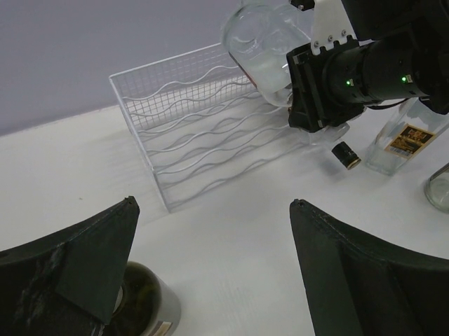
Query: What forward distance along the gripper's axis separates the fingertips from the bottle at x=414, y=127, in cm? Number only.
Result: 24.7
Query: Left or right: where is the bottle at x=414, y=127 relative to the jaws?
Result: right
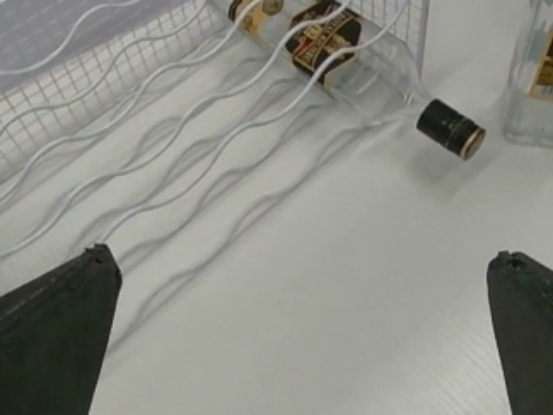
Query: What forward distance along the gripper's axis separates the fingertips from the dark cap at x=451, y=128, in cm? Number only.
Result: 27.8
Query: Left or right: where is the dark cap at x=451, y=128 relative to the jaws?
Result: right
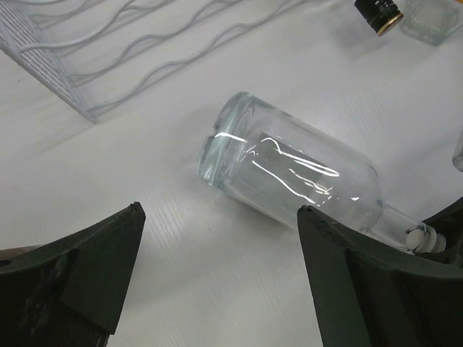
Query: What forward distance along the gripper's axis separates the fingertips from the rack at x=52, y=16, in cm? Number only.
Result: 26.7
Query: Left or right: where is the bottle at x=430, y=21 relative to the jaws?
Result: right
